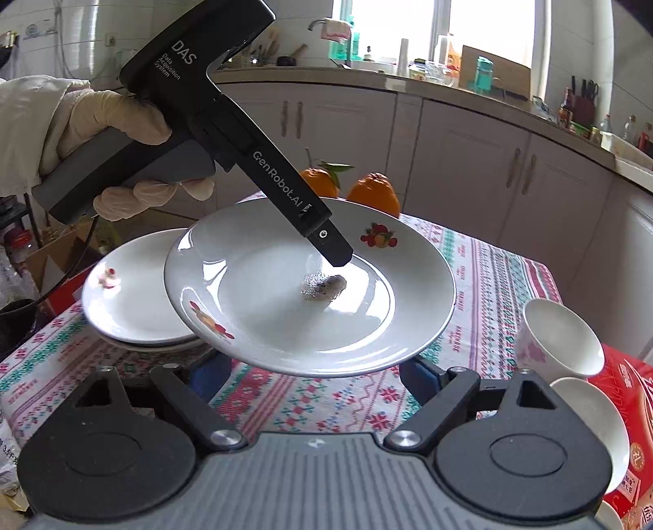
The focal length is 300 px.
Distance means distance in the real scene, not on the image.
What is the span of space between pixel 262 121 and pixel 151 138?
3.553 ft

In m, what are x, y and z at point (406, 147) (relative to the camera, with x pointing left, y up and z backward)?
(-0.307, 0.450, -0.930)

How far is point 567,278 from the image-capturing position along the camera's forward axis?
2.902 ft

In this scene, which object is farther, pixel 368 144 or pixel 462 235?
pixel 368 144

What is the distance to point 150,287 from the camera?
0.289 m

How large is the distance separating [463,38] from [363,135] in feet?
2.860

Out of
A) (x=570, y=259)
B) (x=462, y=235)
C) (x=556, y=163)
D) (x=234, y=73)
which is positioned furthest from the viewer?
(x=234, y=73)

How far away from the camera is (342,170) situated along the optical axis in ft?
1.352

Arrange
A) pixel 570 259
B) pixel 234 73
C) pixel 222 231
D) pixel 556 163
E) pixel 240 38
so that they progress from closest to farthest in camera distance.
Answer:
pixel 240 38, pixel 222 231, pixel 556 163, pixel 570 259, pixel 234 73

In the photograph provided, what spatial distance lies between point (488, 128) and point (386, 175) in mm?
407

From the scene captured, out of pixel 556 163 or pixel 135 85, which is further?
pixel 556 163

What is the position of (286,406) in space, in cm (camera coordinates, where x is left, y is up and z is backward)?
(2.2, -9.3, -20.8)

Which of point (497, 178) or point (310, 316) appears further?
point (497, 178)

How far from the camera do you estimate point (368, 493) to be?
41mm

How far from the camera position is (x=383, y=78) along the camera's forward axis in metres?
0.806

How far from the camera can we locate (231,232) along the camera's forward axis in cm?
19.4

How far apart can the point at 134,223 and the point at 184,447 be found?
6.121 feet

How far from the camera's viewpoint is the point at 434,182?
956mm

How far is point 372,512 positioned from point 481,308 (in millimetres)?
348

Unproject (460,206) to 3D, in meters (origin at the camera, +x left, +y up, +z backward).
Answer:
(-0.506, 0.257, -0.962)

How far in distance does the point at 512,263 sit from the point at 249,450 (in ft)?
1.684

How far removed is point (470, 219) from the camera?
0.966 m

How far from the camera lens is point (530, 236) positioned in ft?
2.923
